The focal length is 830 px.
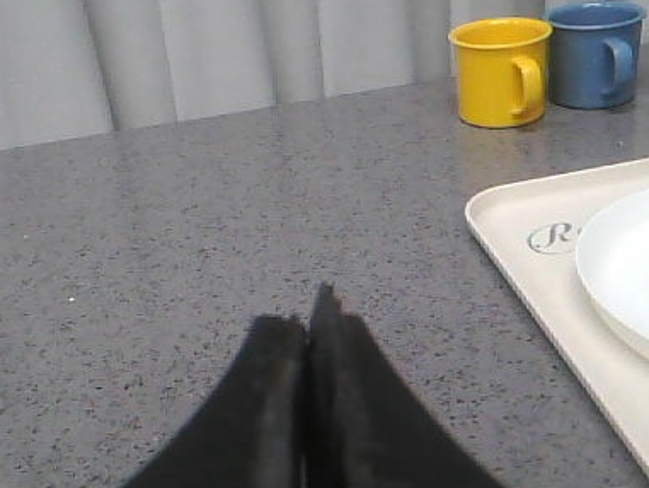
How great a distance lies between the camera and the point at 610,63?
62.8 cm

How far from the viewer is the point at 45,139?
0.731 meters

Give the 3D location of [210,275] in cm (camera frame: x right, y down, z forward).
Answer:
(-6.8, 1.9, 49.7)

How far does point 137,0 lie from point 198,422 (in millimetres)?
672

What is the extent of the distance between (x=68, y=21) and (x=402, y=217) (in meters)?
0.350

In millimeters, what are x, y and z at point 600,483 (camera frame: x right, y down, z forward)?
(104, 90, 327)

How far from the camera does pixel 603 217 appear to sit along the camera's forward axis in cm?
45.6

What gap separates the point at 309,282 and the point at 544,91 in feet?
0.908

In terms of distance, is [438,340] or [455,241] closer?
[438,340]

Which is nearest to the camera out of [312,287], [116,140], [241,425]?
[241,425]

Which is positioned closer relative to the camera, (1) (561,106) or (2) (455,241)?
(2) (455,241)

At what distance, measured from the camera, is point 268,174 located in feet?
2.030

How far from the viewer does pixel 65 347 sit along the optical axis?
44.7 cm

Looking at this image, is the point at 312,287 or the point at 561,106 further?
the point at 561,106

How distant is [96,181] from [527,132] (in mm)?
334

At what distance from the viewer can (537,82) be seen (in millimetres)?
609

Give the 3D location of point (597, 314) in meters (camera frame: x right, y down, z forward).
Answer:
(0.133, 0.034, 0.416)

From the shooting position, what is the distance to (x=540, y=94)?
0.621 metres

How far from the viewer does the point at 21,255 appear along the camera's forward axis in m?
0.550

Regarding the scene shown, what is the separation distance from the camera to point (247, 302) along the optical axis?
465mm

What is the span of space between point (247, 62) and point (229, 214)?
0.215 meters

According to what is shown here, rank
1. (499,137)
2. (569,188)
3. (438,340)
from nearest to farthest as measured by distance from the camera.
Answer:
(438,340) < (569,188) < (499,137)
